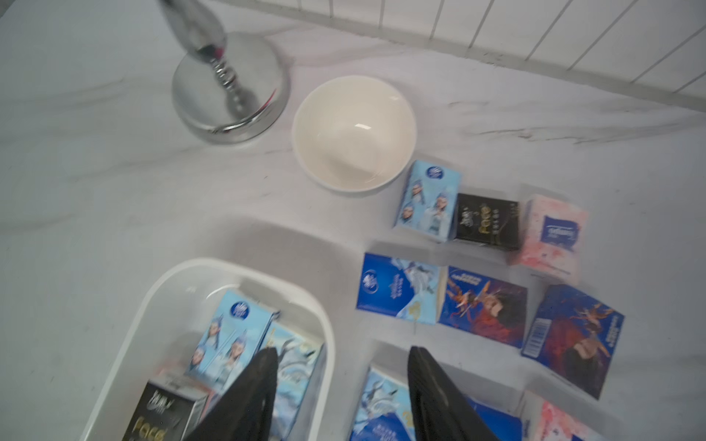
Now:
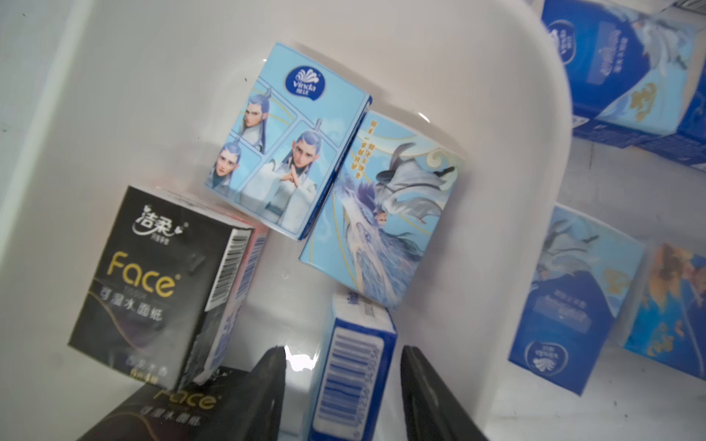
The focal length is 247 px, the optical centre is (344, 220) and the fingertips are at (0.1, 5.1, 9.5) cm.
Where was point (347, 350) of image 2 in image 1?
out of view
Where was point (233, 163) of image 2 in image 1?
[201, 356]
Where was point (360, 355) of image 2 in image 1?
out of view
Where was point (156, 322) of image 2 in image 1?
out of view
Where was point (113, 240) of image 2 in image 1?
[136, 412]
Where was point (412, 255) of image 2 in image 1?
[292, 405]
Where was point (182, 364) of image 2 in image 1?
out of view
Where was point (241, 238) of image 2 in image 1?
[199, 404]
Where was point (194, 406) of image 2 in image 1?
out of view
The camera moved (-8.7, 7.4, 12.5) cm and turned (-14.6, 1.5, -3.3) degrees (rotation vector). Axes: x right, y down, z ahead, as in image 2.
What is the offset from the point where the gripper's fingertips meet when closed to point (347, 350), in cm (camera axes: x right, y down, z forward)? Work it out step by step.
Same point in image 1: out of view, so can't triangulate
Estimated depth ≈ 8.7 cm
Right of the camera ≈ 0.1 cm
Down from the camera ≈ 4.2 cm
Offset = (right, down, depth) − fingertips = (0.1, 4.2, 8.7) − (0.1, 5.1, 9.5) = (0.0, -0.9, -0.8) cm
Between the fingers? maybe
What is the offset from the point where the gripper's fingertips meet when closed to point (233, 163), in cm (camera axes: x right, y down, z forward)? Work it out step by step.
Same point in image 1: (201, 356)
Lens distortion: small, but non-square pixels can throw off triangulation
Estimated depth ≈ 12.1 cm
Right of the camera ≈ -5.4 cm
Down from the camera ≈ -2.6 cm
Offset = (right, down, depth) − fingertips = (-5.4, -2.6, 12.1) − (0.1, 5.1, 9.5) = (-5.5, -7.7, 2.6) cm
Between the fingers? no
